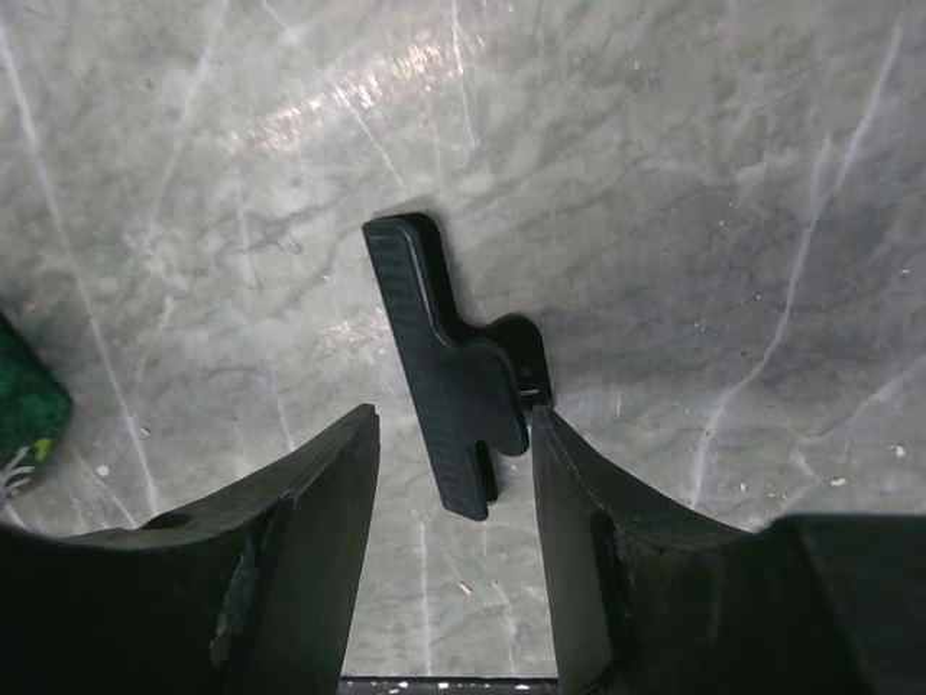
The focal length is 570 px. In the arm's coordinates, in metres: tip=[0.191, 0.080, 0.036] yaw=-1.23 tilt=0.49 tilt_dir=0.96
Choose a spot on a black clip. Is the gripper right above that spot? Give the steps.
Black clip: pixel (473, 377)
Going straight down, the gripper lands at: (469, 389)
Offset right in the image: about 0.002 m
Offset up in the image: about 0.005 m
Image right, in the arm's axes = (cos(yaw), sin(yaw)) = (cos(-1.23), sin(-1.23)) = (0.334, -0.942)
Image up, in the arm's axes = (-sin(yaw), cos(yaw)) = (0.942, 0.334)
Move = offset right * image right + offset up * image up = 0.002 * (0.334, -0.942) + 0.005 * (0.942, 0.334) = (0.005, 0.000) m
Target = tip + move = (0.191, 0.080) + (0.005, 0.000) = (0.196, 0.080) m
Length of the move = sqrt(0.005^2 + 0.000^2) = 0.005 m
Lined up (within 0.02 m)? 0.005 < 0.02, so yes
